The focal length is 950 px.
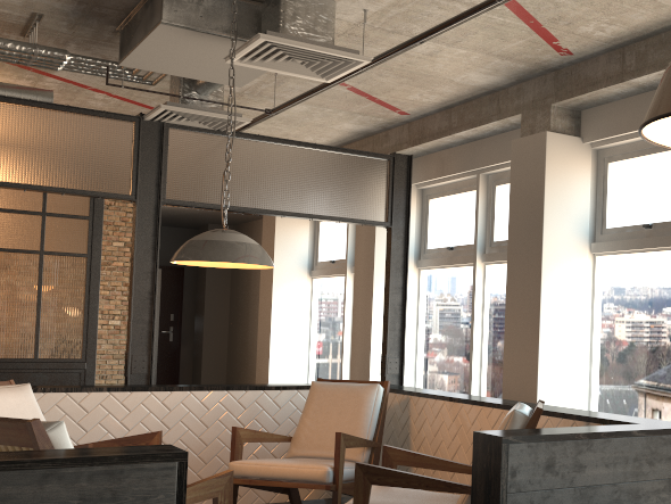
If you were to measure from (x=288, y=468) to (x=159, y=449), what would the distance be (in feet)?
8.05

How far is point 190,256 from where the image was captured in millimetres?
5100

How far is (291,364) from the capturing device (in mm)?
11674

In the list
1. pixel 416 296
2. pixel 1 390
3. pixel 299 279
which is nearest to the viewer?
pixel 1 390

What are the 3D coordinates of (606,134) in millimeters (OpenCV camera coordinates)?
(1836, -830, 6406)

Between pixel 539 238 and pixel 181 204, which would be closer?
pixel 539 238

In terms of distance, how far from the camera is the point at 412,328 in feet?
30.2

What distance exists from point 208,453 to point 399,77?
117 inches

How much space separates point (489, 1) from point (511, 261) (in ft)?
9.12

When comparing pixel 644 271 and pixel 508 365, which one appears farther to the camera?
pixel 508 365

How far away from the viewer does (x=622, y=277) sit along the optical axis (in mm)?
6381

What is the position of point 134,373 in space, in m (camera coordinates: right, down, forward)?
(-1.37, 0.89, 7.48)

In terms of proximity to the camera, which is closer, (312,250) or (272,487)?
(272,487)

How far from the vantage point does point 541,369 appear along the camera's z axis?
643cm

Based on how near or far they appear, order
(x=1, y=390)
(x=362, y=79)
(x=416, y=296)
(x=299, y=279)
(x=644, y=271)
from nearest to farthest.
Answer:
(x=1, y=390) < (x=644, y=271) < (x=362, y=79) < (x=416, y=296) < (x=299, y=279)

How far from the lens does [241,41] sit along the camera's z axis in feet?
19.2

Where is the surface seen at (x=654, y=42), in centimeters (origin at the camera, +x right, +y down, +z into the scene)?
(190, -130, 559)

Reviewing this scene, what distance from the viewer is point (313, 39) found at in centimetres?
547

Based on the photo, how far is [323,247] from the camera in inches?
461

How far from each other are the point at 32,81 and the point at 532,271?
14.1 ft

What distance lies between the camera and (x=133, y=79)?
715 cm

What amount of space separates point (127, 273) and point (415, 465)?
783 cm

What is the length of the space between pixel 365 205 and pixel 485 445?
4498 mm
